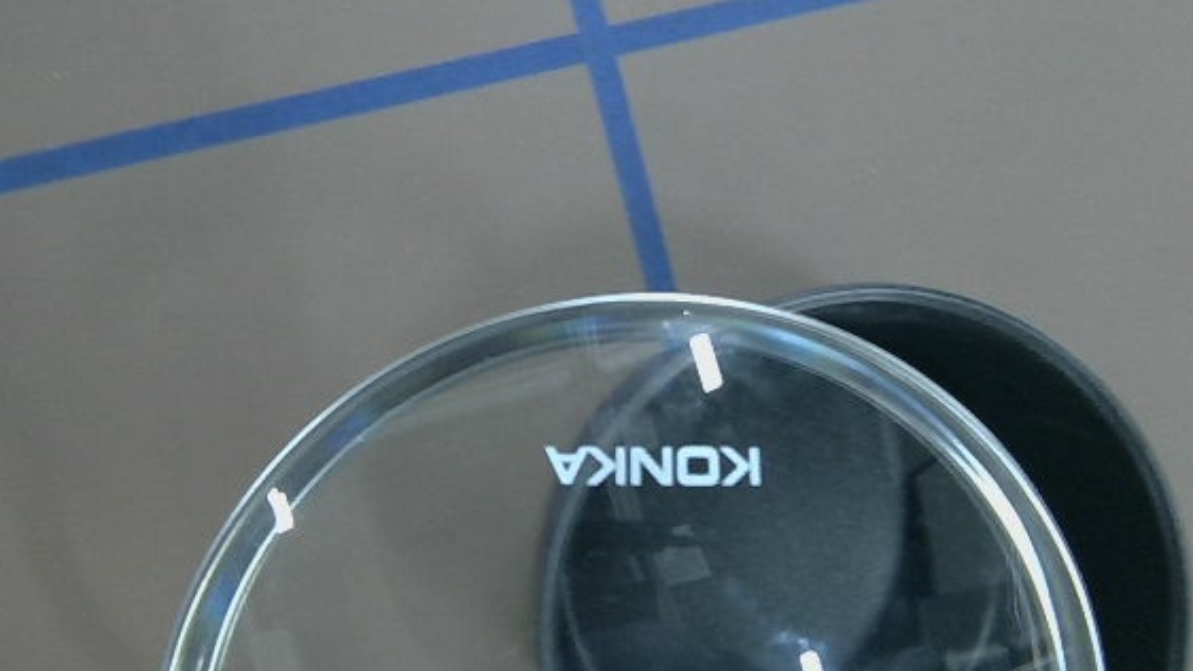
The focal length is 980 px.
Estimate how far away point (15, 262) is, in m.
0.301
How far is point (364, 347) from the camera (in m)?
0.316
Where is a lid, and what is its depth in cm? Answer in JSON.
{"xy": [597, 512], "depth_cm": 25.6}
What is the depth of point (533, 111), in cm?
32.1
